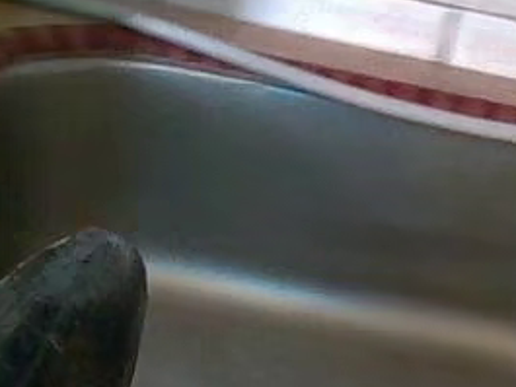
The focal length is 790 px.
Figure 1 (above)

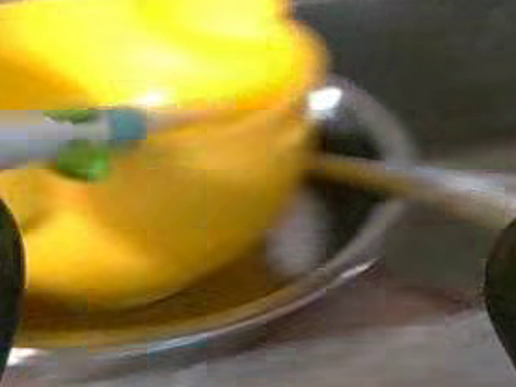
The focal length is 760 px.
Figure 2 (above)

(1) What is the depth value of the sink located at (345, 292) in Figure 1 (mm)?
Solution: 493 millimeters
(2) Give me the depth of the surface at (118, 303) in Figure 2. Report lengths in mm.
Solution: 175 millimeters
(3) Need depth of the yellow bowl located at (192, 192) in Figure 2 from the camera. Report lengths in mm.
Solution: 165 millimeters
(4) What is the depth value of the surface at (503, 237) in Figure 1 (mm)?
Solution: 461 millimeters
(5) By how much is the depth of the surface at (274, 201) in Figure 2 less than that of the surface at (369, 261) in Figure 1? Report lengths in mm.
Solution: 300 millimeters
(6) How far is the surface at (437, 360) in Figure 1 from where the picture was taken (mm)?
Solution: 477 millimeters
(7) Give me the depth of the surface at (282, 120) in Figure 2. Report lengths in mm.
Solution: 178 millimeters
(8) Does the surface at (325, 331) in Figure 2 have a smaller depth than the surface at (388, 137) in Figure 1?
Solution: Yep
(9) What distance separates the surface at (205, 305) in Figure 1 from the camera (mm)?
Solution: 490 millimeters
